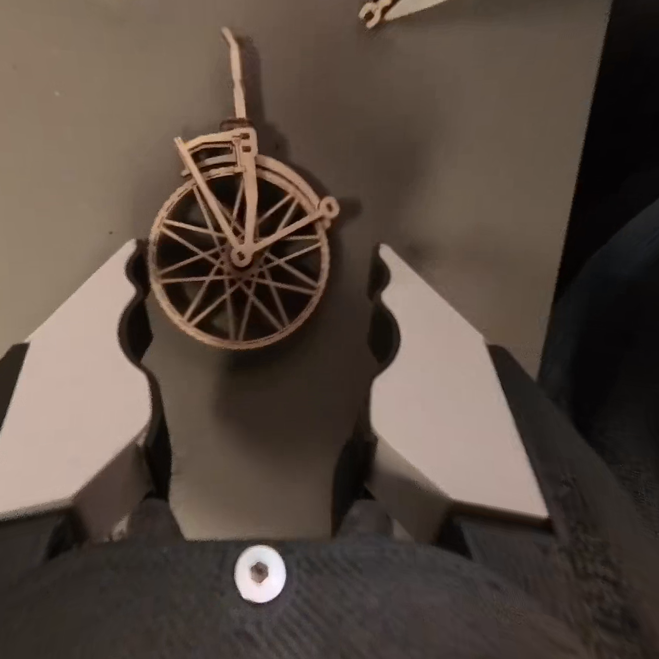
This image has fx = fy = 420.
(1) Is it the case that the point at (274, 299) lies farther from the camera than the point at (498, 301)?
Solution: no
(2) camera to the point at (63, 90) distance pls
I need it in centimetres. Number only.
Solution: 12.5
(3) Looking at this photo, what's the depth of the point at (313, 474) in centimetres? Number only.
Solution: 17.2
(4) The point at (567, 4) is less than 30 cm from camera, true?
Solution: yes
(5) Tell me if the point at (513, 132) is nearer to the camera than 30 cm.
Solution: yes
(6) What is the distance between the camera and the point at (505, 277) in centimetres? Number only.
Solution: 19.5
(7) Report the point-to-point distance between the point at (313, 474) and the point at (567, 4). I need it in centimetres. Number only.
Solution: 23.2
